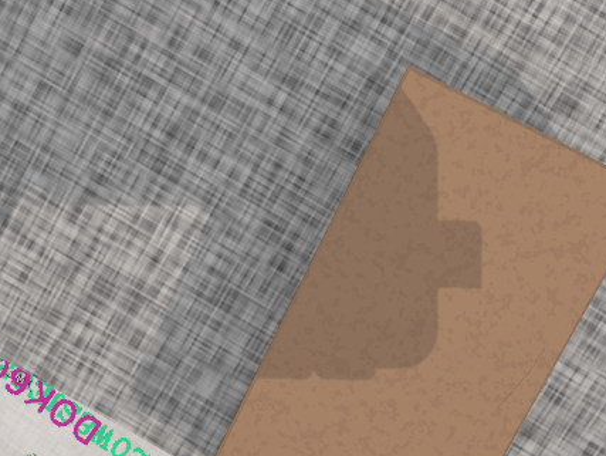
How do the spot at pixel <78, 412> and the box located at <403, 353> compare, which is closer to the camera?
box located at <403, 353>
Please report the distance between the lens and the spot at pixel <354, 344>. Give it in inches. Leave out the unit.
8
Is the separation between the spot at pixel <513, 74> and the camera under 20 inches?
Yes.
